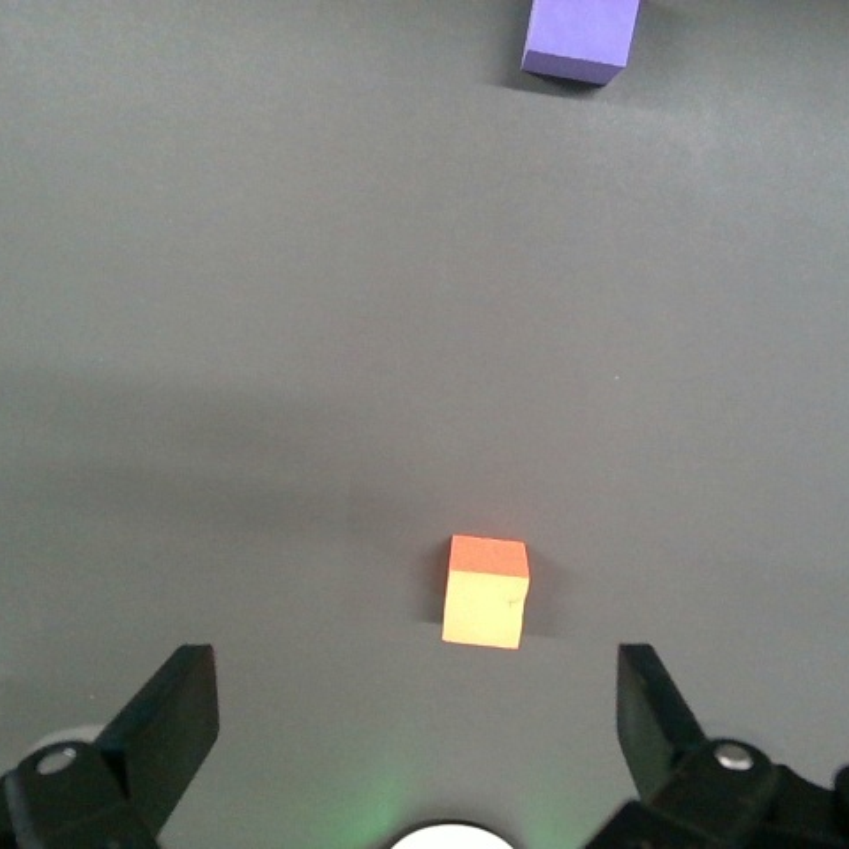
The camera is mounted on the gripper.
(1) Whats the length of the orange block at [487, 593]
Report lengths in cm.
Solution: 8.6 centimeters
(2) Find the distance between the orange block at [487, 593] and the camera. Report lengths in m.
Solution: 0.516 meters
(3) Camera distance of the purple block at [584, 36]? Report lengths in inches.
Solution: 16.2 inches
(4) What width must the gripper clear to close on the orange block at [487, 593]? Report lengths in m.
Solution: 0.060 meters
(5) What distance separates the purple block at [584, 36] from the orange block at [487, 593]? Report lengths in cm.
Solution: 38.0 centimeters
